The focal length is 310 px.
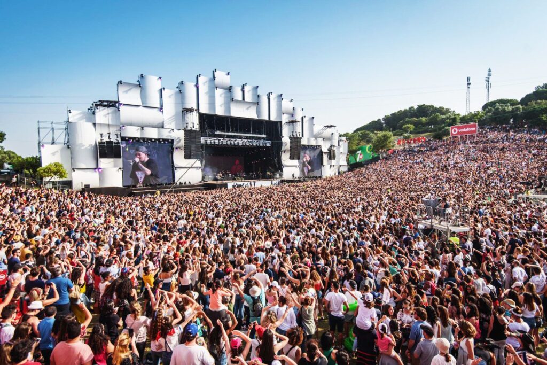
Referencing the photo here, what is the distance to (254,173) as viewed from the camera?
40938 millimetres

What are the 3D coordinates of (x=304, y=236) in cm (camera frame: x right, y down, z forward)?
(96, 165, 963)

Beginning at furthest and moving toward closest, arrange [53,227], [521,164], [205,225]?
1. [521,164]
2. [205,225]
3. [53,227]

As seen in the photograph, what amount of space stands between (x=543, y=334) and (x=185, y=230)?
33.6 feet

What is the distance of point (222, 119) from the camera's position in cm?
3725

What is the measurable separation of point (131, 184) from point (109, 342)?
28572 mm

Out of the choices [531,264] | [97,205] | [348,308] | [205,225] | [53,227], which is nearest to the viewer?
[348,308]

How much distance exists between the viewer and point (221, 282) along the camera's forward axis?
4656 millimetres

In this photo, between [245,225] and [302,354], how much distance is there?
28.7 feet

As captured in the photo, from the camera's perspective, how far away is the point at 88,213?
1384 cm

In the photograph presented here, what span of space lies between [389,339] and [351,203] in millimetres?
13623

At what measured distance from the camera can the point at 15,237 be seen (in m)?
7.81

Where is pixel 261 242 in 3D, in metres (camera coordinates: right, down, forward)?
(-0.31, 1.56, 8.12)

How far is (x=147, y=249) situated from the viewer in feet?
25.6

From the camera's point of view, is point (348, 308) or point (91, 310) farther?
point (91, 310)

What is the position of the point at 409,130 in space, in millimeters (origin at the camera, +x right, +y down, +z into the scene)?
(32696, -12413, 75375)

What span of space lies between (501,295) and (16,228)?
36.8ft

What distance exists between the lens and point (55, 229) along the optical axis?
959 centimetres

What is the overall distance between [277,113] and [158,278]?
35549 millimetres

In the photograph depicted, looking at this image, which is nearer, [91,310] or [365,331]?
[365,331]

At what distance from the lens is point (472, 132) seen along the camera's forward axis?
43281 millimetres

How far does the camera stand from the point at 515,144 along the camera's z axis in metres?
35.1

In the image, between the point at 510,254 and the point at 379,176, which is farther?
the point at 379,176
